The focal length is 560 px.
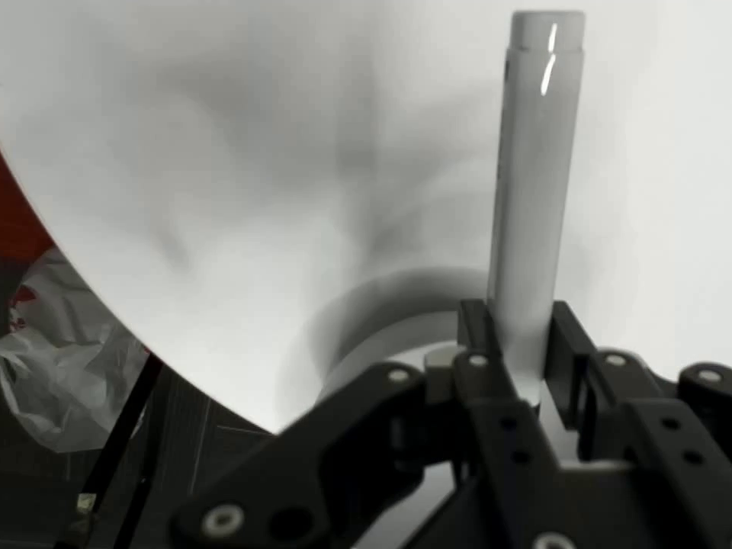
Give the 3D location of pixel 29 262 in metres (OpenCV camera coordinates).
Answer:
(-0.644, -0.023, 1.133)

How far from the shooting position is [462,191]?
0.978 feet

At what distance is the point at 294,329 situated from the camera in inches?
13.31

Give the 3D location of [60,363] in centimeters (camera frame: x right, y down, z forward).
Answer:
(-47.1, 13.8, 90.9)

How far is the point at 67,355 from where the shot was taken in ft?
2.994

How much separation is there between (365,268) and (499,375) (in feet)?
0.663

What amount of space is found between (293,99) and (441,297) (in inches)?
5.50

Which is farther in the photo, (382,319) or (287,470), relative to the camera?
(382,319)

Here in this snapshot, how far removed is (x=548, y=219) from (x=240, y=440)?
146.8 cm

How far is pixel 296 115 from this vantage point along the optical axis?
276 mm

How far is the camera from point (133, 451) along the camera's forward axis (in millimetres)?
1387

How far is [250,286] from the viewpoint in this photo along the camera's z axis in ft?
1.055

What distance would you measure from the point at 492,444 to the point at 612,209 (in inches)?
10.01

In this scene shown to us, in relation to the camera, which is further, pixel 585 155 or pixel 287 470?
pixel 585 155

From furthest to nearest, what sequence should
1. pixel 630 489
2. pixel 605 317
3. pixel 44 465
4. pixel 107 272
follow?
pixel 44 465 → pixel 605 317 → pixel 107 272 → pixel 630 489

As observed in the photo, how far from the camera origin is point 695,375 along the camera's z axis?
0.116 m

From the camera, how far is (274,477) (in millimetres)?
92
